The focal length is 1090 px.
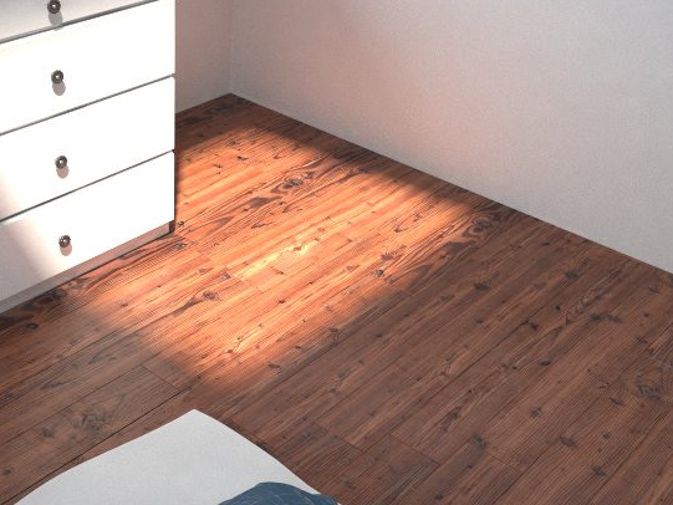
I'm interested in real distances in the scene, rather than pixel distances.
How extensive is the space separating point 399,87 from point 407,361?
1067 mm

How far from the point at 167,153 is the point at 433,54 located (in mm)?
883

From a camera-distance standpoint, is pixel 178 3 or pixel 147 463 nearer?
pixel 147 463

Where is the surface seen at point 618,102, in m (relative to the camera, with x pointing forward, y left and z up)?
(2.85, -0.74, 0.40)

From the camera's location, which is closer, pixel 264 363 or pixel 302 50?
pixel 264 363

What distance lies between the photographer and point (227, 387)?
2410 millimetres

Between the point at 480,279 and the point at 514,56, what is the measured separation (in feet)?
2.10

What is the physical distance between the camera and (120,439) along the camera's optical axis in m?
2.25

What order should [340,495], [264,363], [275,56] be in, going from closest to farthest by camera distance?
[340,495] → [264,363] → [275,56]

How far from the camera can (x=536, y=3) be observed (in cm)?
289

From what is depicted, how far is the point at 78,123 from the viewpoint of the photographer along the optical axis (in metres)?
2.49

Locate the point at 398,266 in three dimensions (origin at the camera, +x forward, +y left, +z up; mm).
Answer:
(2882, -163, -34)

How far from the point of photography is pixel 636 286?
288 centimetres

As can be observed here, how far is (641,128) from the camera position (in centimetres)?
284

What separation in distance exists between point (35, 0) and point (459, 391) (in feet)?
4.12

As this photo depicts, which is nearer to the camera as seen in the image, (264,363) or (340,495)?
(340,495)

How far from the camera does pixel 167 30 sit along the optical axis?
2.59 meters

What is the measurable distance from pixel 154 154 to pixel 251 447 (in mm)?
857

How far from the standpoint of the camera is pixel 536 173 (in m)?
3.10

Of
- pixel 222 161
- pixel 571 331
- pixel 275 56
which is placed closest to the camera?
pixel 571 331

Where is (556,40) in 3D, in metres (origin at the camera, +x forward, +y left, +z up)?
(2.89, -0.59, 0.57)

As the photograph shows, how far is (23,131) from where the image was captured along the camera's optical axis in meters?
2.37

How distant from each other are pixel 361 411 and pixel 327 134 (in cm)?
138
